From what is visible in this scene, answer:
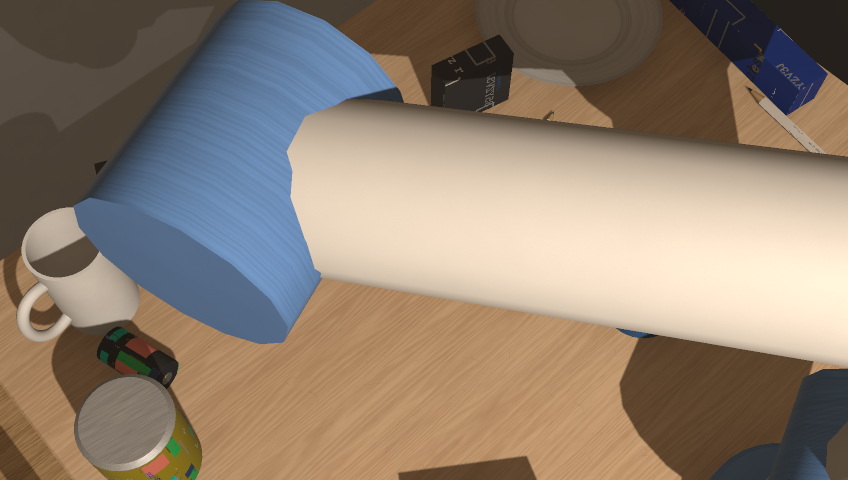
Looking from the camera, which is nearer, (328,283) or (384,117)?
(384,117)

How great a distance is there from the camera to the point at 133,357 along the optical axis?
2.792 feet

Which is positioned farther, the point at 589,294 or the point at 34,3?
the point at 34,3

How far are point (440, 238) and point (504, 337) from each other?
0.49 m

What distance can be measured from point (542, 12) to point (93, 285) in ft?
1.74

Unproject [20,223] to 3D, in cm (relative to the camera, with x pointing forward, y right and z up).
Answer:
(132.5, -52.4, 2.1)

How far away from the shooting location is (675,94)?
3.334 feet

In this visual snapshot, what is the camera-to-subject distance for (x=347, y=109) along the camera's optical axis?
441 millimetres

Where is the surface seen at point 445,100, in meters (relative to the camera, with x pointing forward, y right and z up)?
(0.953, 0.020, 0.130)

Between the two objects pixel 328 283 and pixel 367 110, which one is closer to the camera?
pixel 367 110

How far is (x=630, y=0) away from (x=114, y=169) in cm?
75.3

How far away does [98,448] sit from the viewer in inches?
28.97

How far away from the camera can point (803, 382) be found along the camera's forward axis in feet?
2.29

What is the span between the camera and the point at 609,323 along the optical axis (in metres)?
0.43

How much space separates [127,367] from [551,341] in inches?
14.23

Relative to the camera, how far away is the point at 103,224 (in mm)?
444

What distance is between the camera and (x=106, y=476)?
759mm
